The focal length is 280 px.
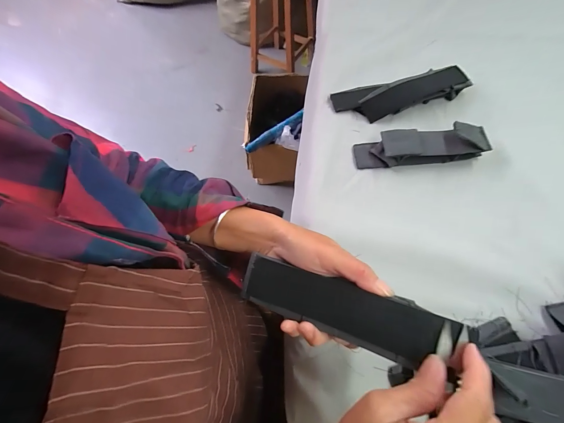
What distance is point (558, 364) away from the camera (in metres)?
0.29

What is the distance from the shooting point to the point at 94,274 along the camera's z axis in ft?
0.54

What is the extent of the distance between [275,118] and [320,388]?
1181 millimetres

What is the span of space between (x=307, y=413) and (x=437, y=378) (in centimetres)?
16.4

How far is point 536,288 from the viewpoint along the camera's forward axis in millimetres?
343

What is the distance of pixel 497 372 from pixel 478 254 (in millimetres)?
140

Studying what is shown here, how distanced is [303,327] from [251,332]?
0.595 feet

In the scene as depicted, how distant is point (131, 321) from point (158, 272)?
0.113 feet

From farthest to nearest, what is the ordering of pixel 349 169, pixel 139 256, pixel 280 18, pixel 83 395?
pixel 280 18 > pixel 349 169 > pixel 139 256 > pixel 83 395

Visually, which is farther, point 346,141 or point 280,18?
point 280,18

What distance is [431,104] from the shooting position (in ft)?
1.60

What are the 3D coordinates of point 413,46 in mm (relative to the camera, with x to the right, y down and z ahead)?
(259, -327, 558)

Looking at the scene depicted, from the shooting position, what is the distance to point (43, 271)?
0.14 metres

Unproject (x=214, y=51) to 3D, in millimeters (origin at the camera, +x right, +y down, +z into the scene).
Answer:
(-419, -1001, 1766)

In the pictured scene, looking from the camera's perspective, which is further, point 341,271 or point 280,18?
point 280,18

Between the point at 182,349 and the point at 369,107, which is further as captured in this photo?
the point at 369,107

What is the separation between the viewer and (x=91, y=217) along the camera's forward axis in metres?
0.18

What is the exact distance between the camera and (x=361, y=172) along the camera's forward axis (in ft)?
1.40

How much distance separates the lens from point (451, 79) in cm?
47.0

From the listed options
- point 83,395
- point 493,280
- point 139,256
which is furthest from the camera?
point 493,280

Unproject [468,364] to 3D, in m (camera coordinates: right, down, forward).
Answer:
(0.127, 0.104, 0.192)

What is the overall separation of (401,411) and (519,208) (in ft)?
1.12

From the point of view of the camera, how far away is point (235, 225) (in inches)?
11.70
